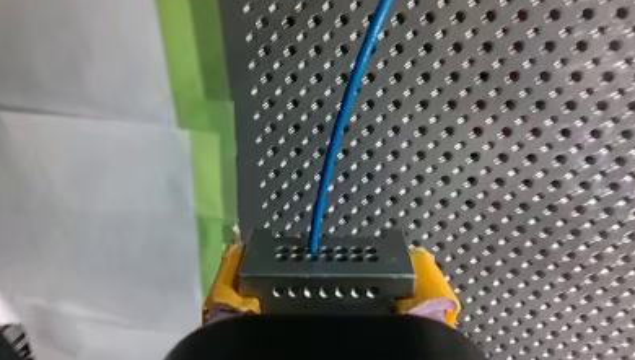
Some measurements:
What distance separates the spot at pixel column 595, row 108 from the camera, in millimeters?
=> The depth is 345 mm.
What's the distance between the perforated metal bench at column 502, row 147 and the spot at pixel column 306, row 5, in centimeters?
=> Around 17.8 cm, point to point.
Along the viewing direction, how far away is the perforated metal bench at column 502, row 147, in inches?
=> The perforated metal bench at column 502, row 147 sits about 14.5 in away.
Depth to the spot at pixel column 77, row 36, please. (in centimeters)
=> It's 41.2 cm away.
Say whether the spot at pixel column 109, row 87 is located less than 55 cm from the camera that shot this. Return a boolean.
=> True
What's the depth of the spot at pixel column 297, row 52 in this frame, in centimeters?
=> Approximately 37.3 cm.
